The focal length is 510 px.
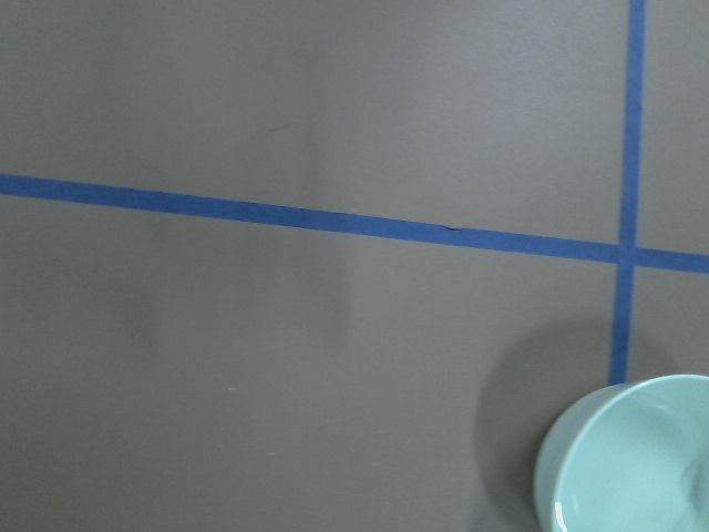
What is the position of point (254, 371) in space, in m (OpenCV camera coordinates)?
(-0.050, 0.051, 0.254)

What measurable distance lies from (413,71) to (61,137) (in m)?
0.18

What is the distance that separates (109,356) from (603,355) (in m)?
0.25

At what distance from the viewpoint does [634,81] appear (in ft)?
0.91

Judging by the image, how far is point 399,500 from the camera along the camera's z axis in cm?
25.5

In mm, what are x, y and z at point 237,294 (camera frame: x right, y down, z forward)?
(-58, 13, 256)

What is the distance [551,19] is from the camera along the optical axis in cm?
27.7

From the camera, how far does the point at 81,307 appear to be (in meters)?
0.25

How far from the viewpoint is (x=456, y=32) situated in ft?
0.90

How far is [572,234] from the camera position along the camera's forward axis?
0.888 ft

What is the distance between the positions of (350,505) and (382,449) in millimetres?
31

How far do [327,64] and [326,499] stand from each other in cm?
22.0

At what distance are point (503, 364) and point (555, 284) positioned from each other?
0.05 m

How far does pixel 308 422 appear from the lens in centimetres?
25.5

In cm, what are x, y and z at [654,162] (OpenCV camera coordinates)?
(16.2, -5.7, 27.7)

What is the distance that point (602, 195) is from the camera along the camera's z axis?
0.896ft

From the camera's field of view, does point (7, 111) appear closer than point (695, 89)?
Yes

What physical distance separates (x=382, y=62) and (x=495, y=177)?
0.277 feet

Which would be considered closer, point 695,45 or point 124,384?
point 124,384

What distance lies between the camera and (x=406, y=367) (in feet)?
0.85
